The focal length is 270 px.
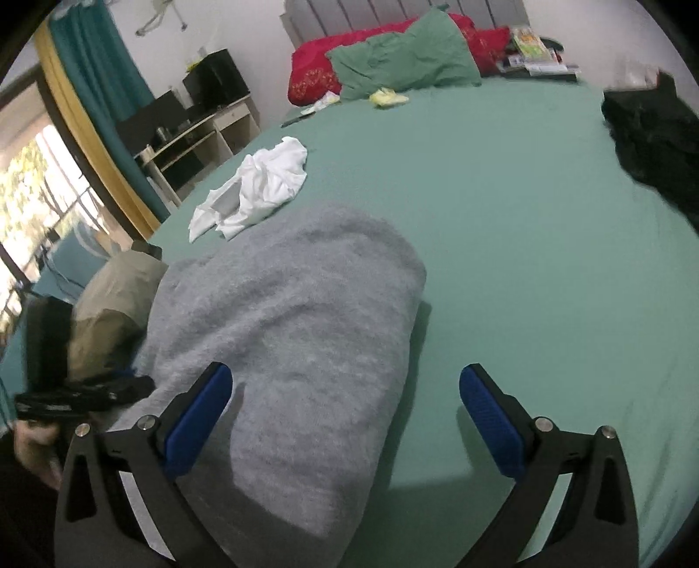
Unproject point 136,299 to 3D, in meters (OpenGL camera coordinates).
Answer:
(-0.313, -0.009, -0.312)

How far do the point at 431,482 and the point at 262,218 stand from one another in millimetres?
392

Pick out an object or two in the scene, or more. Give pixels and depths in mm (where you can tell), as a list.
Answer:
- black garment (655, 149)
- white garment (258, 188): 374 mm

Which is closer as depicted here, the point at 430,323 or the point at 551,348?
the point at 551,348

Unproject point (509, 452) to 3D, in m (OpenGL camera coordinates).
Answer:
(0.050, -0.049, -0.063)

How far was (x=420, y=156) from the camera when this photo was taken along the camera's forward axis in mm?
352

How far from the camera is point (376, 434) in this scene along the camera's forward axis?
0.345ft

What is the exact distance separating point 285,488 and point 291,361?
0.182 ft

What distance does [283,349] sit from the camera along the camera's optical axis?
0.387 feet

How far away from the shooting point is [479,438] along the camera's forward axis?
0.396ft

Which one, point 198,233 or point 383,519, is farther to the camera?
point 198,233

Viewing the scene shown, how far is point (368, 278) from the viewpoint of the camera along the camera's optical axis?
139 millimetres

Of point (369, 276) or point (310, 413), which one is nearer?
point (310, 413)

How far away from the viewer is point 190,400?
78mm

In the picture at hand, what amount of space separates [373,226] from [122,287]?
383 millimetres

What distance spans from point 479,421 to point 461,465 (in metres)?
0.05

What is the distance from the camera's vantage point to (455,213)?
0.801 feet

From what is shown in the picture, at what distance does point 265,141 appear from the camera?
2.850ft
